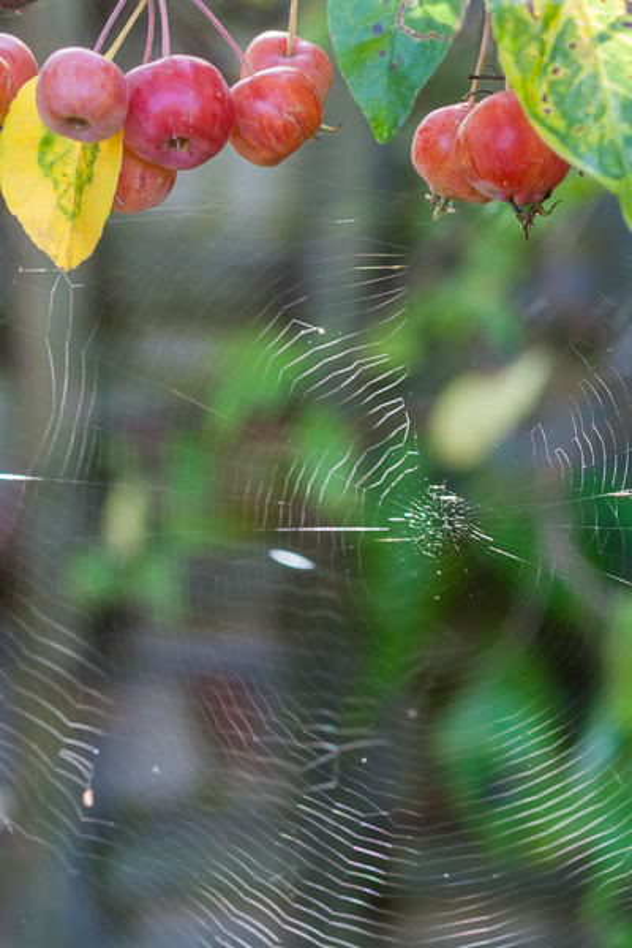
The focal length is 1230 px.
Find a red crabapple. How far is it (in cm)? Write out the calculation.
Pixel: (509, 157)
Edges: (477, 105), (542, 212)
Apparent size = √((542 - 477)² + (212 - 105)²) = 125 px
Physical size ≈ 2.7 cm
Depth = focal length × physical size / apparent size = 1230 × 2.7 / 125 = 26.6 cm
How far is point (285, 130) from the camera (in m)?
0.277
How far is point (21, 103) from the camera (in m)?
0.278
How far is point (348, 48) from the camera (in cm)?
22.0
